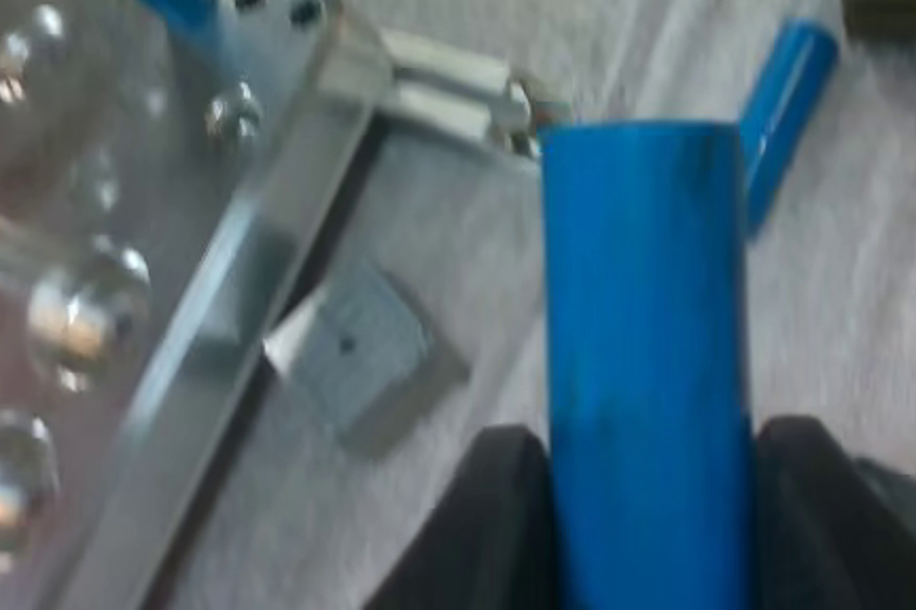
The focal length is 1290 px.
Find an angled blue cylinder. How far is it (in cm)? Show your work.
Location: (804, 54)
Endpoints: (745, 112), (799, 135)
Apparent size = sqrt((799 - 745)**2 + (135 - 112)**2) = 59 px
Real size ~ 1.7 cm
Distance = focal length * real size / apparent size = 1290 * 1.7 / 59 = 37.2 cm
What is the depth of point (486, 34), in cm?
43.1
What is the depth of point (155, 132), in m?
0.38
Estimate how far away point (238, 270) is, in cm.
37.0
